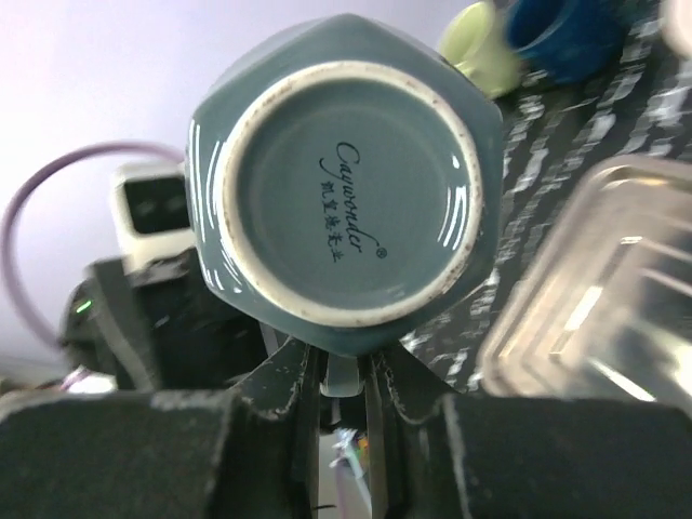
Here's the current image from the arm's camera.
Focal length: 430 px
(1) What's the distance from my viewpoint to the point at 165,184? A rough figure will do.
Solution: 26 cm
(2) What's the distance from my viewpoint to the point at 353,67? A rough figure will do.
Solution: 7 cm
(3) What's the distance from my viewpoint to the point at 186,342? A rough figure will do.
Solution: 23 cm
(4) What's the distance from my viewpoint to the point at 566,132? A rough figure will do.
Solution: 45 cm
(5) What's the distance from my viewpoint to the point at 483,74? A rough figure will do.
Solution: 52 cm
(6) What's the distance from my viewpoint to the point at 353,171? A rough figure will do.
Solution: 7 cm
